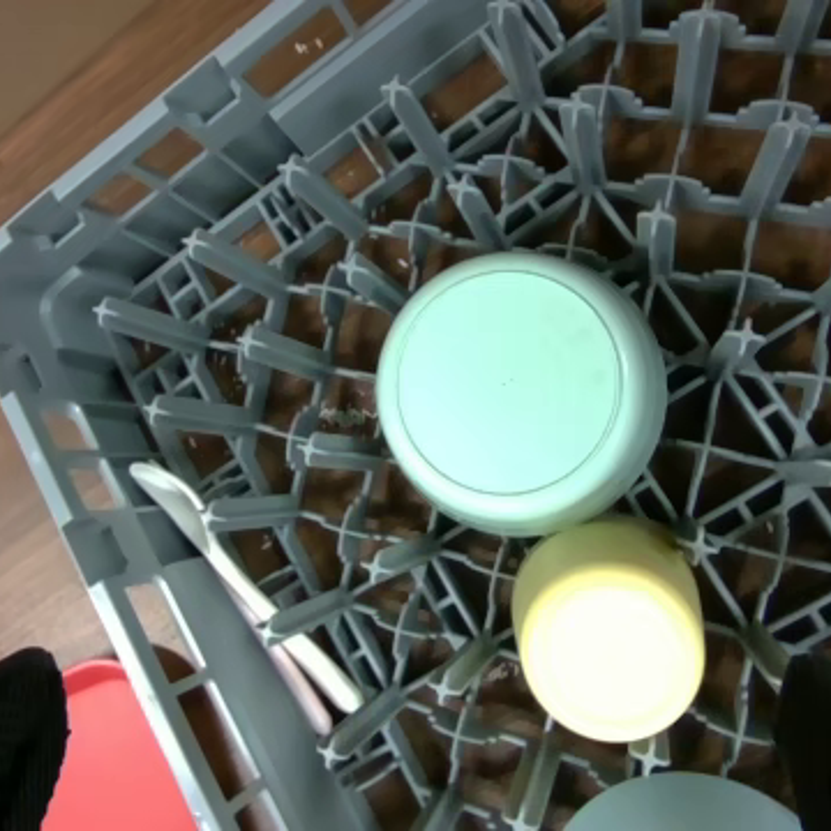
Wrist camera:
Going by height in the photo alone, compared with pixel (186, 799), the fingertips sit higher.
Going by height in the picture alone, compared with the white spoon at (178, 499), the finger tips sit lower.
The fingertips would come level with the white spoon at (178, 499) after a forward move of 23.4cm.
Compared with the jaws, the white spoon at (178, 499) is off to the left.
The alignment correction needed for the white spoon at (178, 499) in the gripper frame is 11.6cm to the left and 11.3cm down.
